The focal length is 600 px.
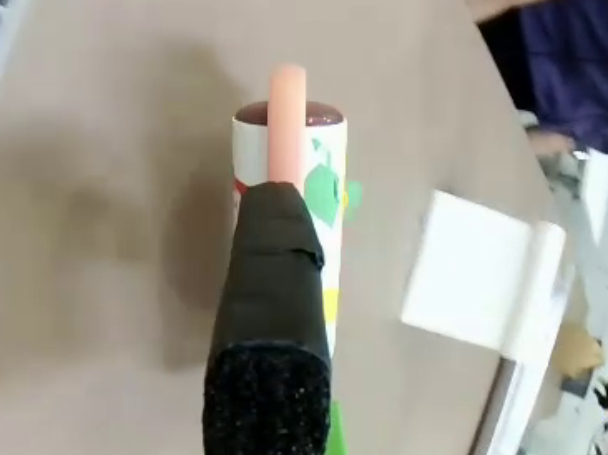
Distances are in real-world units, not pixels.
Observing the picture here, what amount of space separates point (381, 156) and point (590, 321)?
3.934 meters

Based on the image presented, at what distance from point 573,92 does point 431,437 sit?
448mm

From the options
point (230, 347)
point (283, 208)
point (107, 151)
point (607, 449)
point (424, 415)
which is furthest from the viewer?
point (607, 449)

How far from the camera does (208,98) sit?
23.2 cm

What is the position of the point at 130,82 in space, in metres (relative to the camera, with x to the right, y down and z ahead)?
(-0.059, -0.051, 0.198)

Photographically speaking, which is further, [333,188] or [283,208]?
[333,188]

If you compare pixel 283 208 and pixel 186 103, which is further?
pixel 186 103

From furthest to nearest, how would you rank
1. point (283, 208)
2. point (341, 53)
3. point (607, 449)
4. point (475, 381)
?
point (607, 449) > point (475, 381) > point (341, 53) > point (283, 208)

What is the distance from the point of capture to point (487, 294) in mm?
451

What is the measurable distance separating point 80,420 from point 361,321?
0.221 metres

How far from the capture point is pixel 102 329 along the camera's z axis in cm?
20.9

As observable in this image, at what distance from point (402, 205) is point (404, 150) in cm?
3.8

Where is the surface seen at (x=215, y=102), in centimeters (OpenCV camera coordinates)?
(-3.5, -5.1, 23.5)

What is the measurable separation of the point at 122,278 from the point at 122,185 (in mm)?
35

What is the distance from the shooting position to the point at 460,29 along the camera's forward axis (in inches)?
17.16

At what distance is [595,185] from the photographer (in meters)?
1.444

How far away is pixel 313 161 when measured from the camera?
0.628 ft

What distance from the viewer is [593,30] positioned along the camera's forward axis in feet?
2.006

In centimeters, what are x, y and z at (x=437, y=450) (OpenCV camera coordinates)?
(15.7, 25.1, 64.1)

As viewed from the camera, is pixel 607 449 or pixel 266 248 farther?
pixel 607 449

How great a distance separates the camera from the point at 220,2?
0.225m

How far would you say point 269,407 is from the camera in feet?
0.302

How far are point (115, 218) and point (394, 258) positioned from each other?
245 mm
